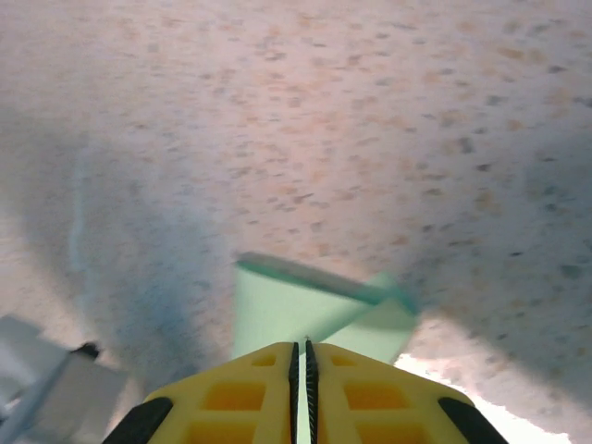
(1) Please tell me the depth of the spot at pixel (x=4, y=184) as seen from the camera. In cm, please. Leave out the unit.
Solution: 32.8
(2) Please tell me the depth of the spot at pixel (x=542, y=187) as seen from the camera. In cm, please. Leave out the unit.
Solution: 8.8
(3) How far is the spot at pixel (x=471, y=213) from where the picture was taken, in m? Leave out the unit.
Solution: 0.099
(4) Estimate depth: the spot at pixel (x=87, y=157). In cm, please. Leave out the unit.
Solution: 22.7
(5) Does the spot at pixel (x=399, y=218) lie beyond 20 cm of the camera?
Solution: No.
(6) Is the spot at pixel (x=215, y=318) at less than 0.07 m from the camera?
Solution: No.
